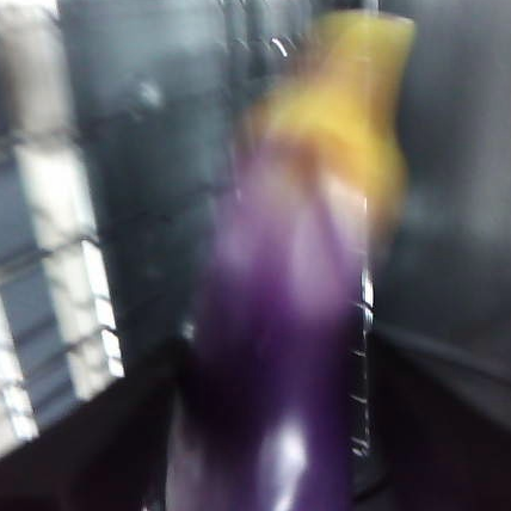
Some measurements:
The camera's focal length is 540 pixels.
- Current distance from fingertips to the eggplant seen at (274, 356) in inches?
= 0.9
